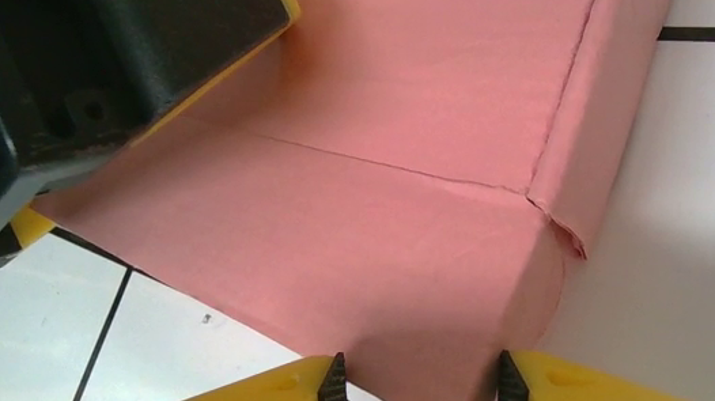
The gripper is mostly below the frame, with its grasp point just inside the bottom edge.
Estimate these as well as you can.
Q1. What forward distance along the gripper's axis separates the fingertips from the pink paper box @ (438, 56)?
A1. Roughly 0.04 metres.

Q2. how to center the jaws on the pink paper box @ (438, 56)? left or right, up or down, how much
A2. Right 0.00 metres, then up 0.05 metres.

